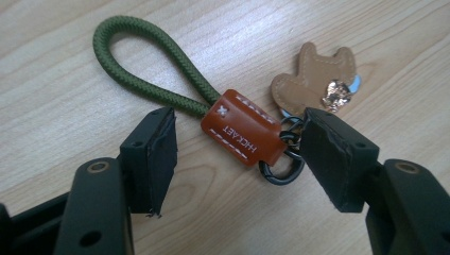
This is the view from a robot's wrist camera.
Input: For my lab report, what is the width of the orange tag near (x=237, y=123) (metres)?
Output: 0.025 metres
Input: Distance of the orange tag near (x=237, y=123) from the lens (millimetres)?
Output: 107 millimetres
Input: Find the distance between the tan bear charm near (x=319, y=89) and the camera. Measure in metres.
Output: 0.126 metres
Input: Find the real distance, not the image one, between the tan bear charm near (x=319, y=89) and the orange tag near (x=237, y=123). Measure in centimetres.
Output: 5.4 centimetres
